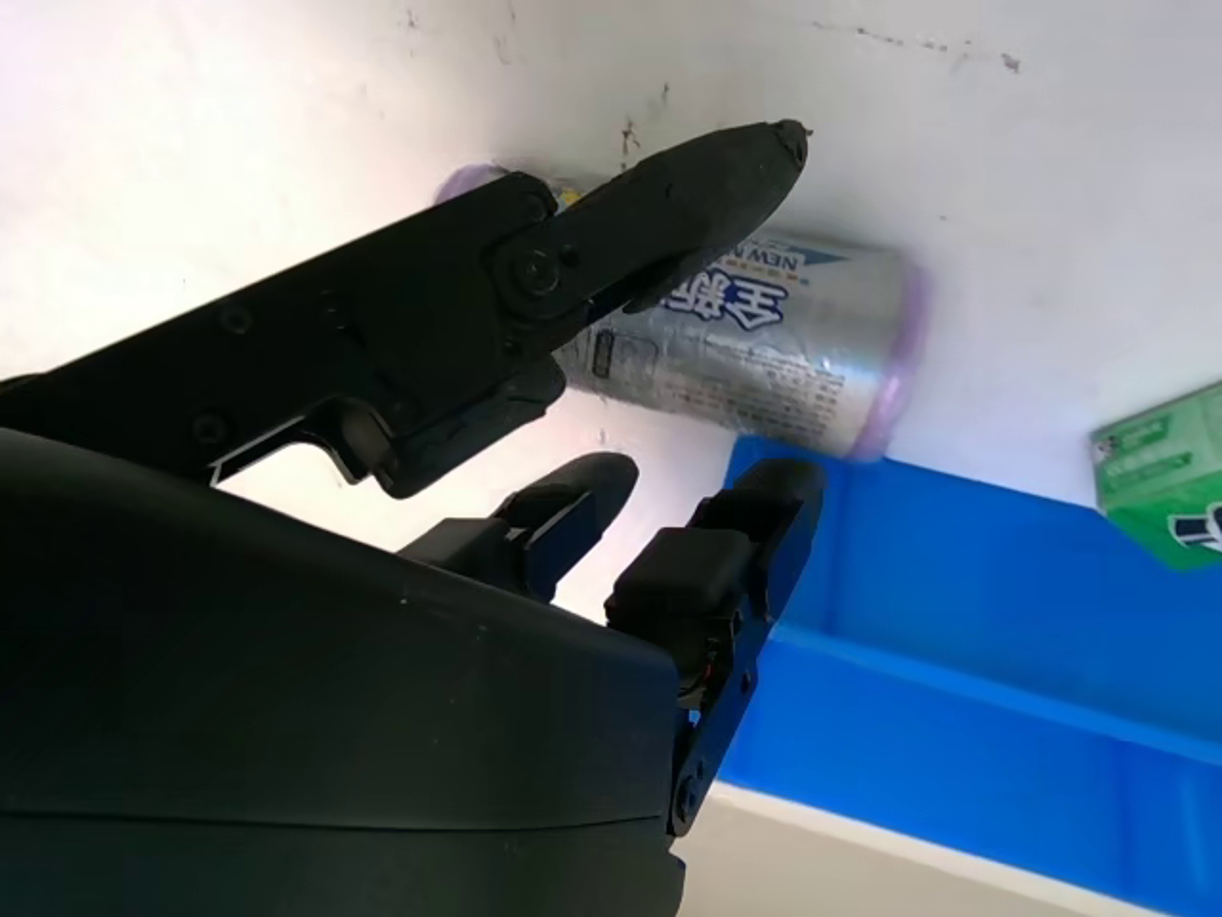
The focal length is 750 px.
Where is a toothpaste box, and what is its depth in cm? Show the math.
Position in the image: (1159, 457)
Endpoints: (1157, 407), (1157, 554)
Apparent size = 554 - 407 = 147 px
Actual size ~ 3.7 cm
Depth = focal length * actual size / apparent size = 750 * 3.7 / 147 = 18.9 cm
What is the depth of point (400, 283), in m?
0.082
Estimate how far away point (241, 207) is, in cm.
23.3
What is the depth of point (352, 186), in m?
0.216
